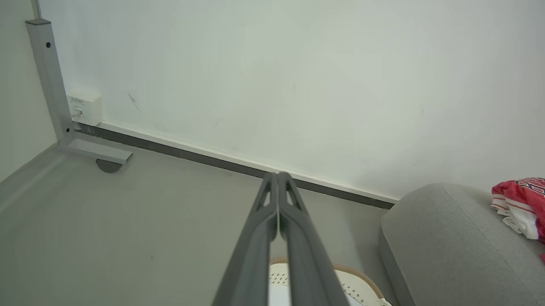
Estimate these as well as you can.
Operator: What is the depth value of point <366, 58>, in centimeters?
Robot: approximately 56.9 centimeters
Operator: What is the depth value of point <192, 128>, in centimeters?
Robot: approximately 69.8 centimeters
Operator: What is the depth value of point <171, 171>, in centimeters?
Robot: approximately 70.9 centimeters
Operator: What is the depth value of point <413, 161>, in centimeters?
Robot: approximately 78.3 centimeters
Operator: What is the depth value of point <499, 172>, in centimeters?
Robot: approximately 80.9 centimeters
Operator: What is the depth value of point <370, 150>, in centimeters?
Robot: approximately 75.5 centimeters
